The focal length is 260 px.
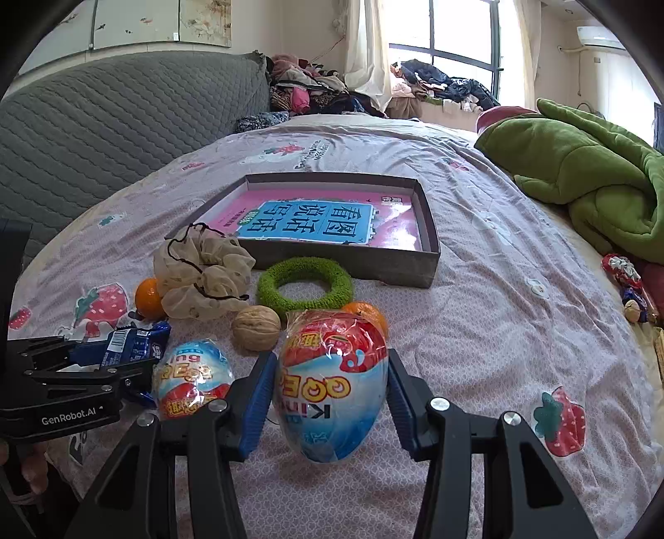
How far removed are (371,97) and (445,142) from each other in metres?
1.662

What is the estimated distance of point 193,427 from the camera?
0.060 metres

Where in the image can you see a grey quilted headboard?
(104, 125)

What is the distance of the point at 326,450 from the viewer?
0.279 ft

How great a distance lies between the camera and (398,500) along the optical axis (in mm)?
100

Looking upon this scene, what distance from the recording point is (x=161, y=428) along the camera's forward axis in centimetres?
6.2

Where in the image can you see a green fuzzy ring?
[305,284]

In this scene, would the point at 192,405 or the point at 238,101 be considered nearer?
the point at 192,405

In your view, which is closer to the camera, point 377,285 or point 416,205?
point 377,285

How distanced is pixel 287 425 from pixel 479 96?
316.9 cm

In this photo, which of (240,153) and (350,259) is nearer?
(350,259)

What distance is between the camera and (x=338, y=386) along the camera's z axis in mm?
89

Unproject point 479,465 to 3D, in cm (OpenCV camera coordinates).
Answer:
(8.8, 10.3, 10.3)

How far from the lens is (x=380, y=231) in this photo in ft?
0.960

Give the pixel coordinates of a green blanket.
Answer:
(589, 183)

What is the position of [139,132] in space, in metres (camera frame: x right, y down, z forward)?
(-0.688, -0.574, 0.591)

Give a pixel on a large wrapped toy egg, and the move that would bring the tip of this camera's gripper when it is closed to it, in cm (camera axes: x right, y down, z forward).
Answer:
[332,382], offset (0.0, -0.3, -4.0)

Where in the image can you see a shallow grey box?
(353, 265)

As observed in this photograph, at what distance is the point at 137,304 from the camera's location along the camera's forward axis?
188 mm

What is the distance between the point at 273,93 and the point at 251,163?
4.914 ft

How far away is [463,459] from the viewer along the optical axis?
49 millimetres

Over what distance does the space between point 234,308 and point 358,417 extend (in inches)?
4.65
